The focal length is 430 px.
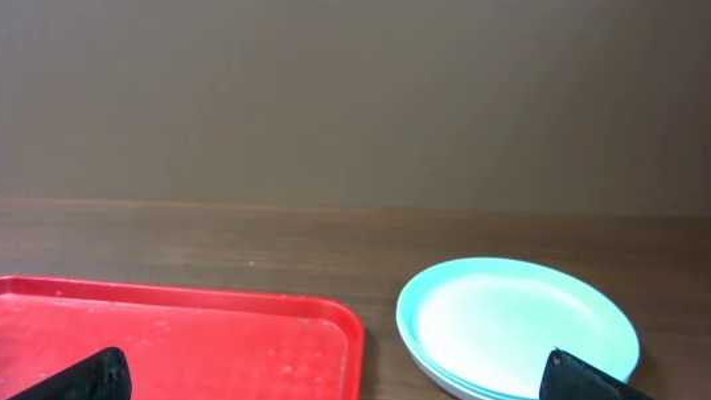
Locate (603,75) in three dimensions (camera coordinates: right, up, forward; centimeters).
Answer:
(30.5, 15.3, 54.3)

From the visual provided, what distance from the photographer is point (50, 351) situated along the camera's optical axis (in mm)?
344

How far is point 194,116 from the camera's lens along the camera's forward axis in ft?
1.947

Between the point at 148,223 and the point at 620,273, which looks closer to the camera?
the point at 620,273

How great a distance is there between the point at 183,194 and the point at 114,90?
173 mm

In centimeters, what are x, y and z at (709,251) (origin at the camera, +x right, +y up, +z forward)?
(41.8, -6.1, 52.1)

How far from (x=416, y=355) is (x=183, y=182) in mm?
457

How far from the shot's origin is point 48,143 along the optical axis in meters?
0.623

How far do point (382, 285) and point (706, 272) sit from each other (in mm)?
355

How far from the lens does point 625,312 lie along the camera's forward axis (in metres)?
0.412

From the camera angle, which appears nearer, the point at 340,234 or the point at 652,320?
the point at 652,320

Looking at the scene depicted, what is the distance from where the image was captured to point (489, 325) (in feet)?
1.245

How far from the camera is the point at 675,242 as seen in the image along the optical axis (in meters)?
0.541

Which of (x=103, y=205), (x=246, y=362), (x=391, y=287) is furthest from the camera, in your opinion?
(x=103, y=205)

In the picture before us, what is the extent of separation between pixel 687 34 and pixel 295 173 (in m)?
0.509

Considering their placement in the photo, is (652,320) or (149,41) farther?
(149,41)

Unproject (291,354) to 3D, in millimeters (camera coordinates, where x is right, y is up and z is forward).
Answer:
(-53, -129, 351)

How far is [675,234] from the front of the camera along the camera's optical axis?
1.835 ft

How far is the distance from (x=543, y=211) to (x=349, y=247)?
29.2 centimetres

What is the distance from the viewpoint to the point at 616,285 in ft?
1.482

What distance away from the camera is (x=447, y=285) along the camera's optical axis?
42.2cm

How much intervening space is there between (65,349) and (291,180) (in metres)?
0.351

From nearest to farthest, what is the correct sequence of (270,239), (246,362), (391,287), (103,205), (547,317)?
1. (246,362)
2. (547,317)
3. (391,287)
4. (270,239)
5. (103,205)
